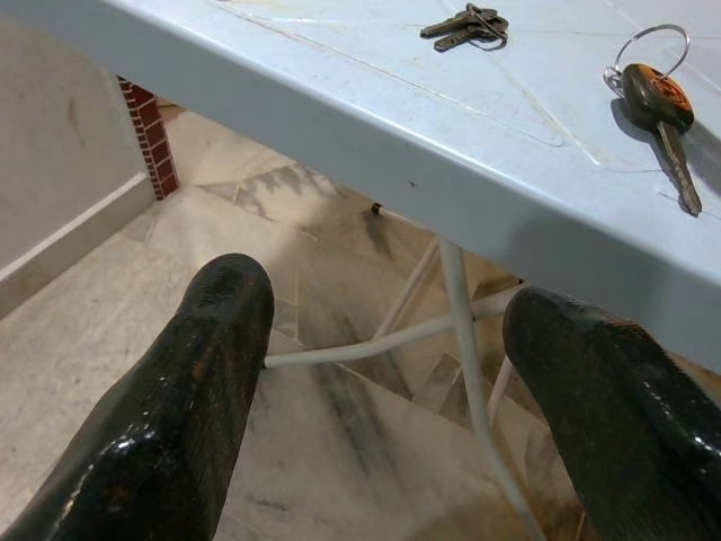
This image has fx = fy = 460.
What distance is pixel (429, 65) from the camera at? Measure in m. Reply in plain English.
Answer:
Pixel (429, 65) has a depth from the camera of 0.214 metres.
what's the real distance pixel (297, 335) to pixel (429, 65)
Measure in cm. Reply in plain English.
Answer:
Taking depth into account, pixel (297, 335) and pixel (429, 65) are 77.6 centimetres apart.
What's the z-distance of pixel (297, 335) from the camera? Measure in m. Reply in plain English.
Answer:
The distance between the lens and pixel (297, 335) is 0.937 metres.
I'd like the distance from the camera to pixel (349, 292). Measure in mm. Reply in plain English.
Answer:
In camera coordinates, pixel (349, 292) has a depth of 1003 millimetres.
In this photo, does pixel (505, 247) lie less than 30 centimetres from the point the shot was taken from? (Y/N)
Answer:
Y
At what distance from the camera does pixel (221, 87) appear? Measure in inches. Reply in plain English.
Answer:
From the lens, pixel (221, 87) is about 8.2 inches away.
